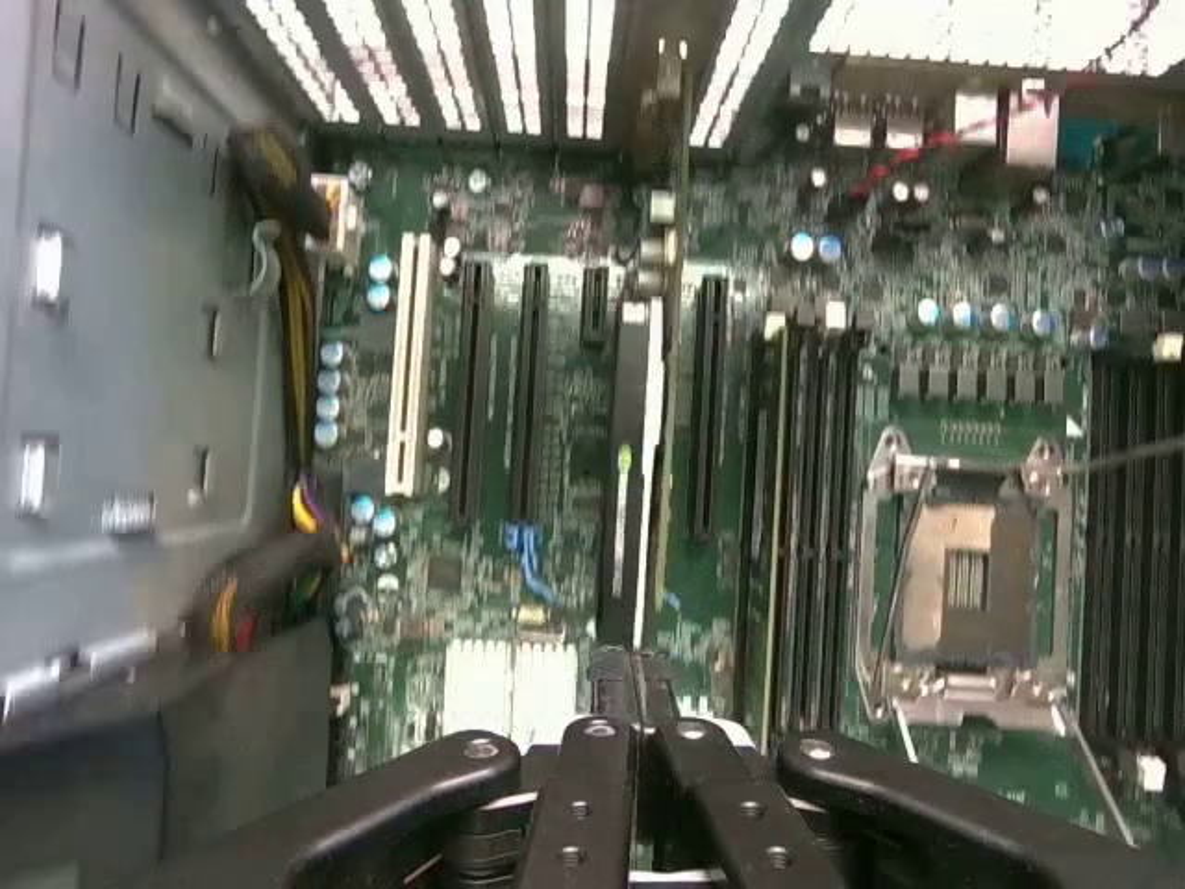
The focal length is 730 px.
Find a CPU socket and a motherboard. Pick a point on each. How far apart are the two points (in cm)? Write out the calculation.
CPU socket: at (960, 619), depth: about 25.4 cm
Motherboard: at (891, 565), depth: about 25.4 cm
Gap in the image plane: about 3.1 cm
Depth gap = 25.4 - 25.4 = 0.0 cm
Distance = sqrt(gap in the image plane^2 + depth gap^2) = sqrt(3.1^2 + 0.0^2) = 3.1 cm
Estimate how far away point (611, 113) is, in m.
0.23
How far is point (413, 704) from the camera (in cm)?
24.9
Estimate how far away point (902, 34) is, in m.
0.21
